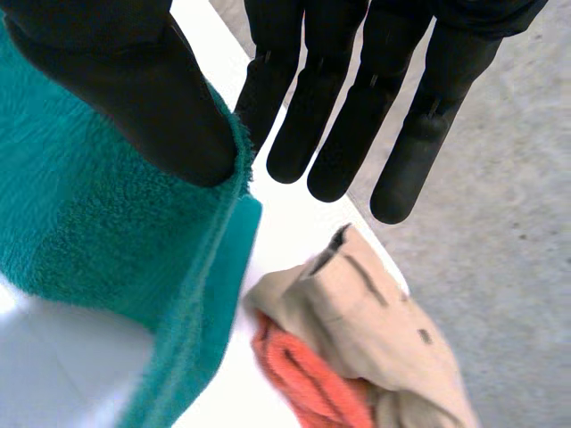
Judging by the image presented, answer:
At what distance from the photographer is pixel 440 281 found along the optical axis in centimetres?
64.7

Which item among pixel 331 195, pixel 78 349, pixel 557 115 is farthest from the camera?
pixel 557 115

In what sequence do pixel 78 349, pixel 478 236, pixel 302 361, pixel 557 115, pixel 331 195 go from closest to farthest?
pixel 331 195 → pixel 78 349 → pixel 302 361 → pixel 557 115 → pixel 478 236

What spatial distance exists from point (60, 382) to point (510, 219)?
0.626 meters

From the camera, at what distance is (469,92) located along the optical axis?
1.770 feet

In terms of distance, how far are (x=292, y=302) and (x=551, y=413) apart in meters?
0.656

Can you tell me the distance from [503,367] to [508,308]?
126mm

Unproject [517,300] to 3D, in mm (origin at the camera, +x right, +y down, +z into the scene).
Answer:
(405, 155, 598)

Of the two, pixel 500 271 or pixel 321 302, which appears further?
pixel 500 271

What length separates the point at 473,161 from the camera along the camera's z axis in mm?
567

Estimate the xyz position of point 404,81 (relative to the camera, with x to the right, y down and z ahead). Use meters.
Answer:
(0.200, -0.212, 0.573)

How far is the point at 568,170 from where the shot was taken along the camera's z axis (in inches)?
20.30

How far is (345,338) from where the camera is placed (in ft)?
0.818

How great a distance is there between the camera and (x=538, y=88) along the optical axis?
50.3 cm

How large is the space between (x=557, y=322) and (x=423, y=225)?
0.265 meters

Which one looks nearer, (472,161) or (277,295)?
(277,295)

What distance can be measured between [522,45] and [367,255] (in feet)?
1.432

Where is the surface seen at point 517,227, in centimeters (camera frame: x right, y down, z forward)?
(38.2, 2.7, 56.7)

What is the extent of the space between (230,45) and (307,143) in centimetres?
60.2

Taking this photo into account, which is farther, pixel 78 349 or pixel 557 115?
pixel 557 115

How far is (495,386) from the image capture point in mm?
663

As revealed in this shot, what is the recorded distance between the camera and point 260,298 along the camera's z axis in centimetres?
31.0

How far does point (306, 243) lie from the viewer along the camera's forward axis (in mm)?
472
